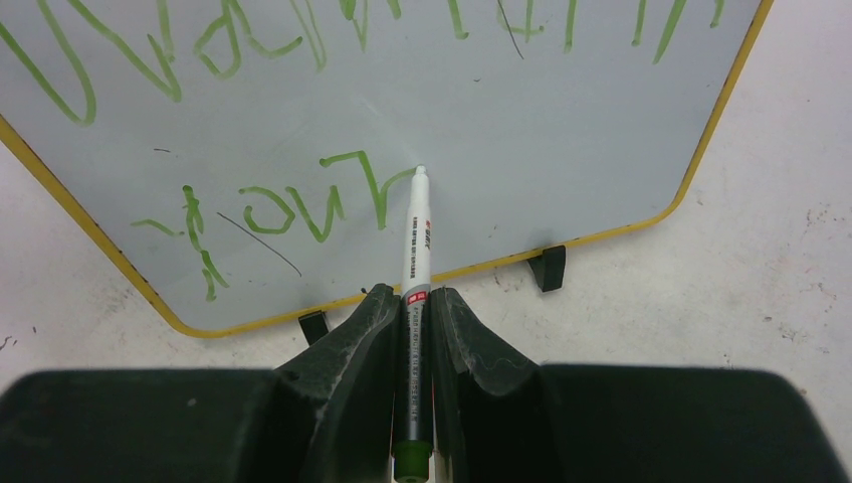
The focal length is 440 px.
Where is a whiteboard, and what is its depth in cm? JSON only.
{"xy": [229, 121], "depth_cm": 16.0}
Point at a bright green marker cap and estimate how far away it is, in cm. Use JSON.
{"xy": [412, 452], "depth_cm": 9.7}
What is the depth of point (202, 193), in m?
0.179
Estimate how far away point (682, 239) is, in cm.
29.1
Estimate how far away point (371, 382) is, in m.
0.073
